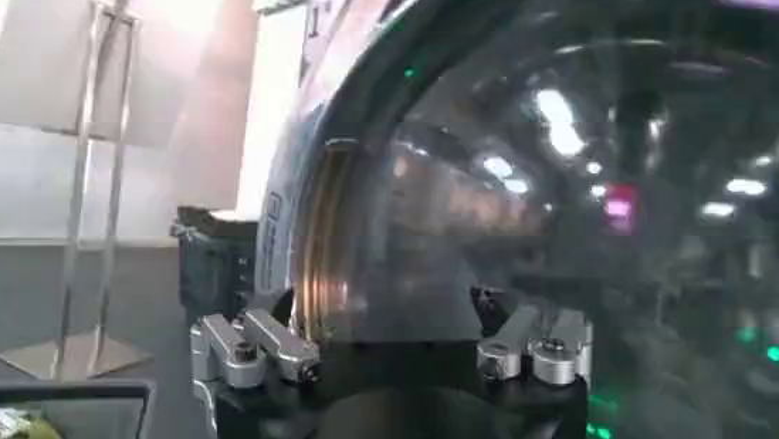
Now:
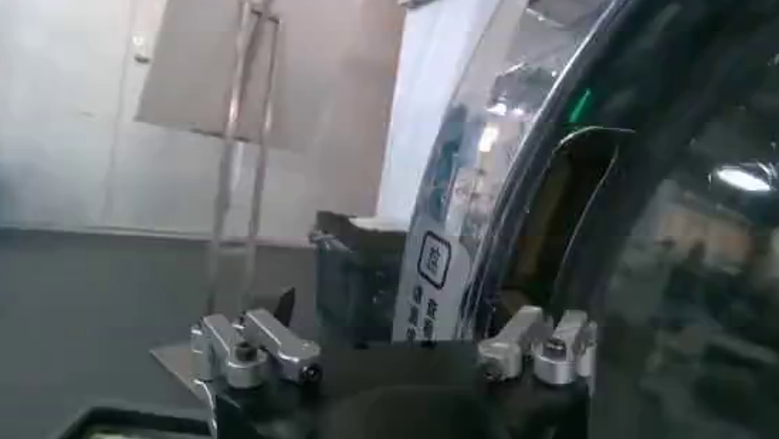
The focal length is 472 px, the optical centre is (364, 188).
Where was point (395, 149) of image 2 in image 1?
[252, 146]
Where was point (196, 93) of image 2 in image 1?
[45, 91]
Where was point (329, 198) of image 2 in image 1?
[190, 193]
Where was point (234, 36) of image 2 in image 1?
[86, 36]
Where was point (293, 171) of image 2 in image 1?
[149, 169]
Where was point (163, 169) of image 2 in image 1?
out of view
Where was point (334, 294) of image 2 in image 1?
[197, 284]
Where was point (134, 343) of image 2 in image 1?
out of view
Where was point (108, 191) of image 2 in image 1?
out of view
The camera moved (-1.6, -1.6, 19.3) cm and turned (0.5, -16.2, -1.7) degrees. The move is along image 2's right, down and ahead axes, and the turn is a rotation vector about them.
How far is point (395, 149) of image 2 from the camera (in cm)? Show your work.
Match in image 1: (252, 146)
Lens distortion: small
With the camera's turn undone = (252, 146) rotated by (-0.5, 16.2, 1.7) degrees = (389, 150)
Shift in x = 389 - 395 = -6 px, too small to triangulate
Depth ≈ 208.1 cm
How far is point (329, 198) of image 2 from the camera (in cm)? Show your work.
Match in image 1: (190, 193)
Lens distortion: small
With the camera's turn undone = (190, 193) rotated by (-0.5, 16.2, 1.7) degrees = (331, 194)
Shift in y = 194 - 198 = -4 px, too small to triangulate
Depth ≈ 360.3 cm
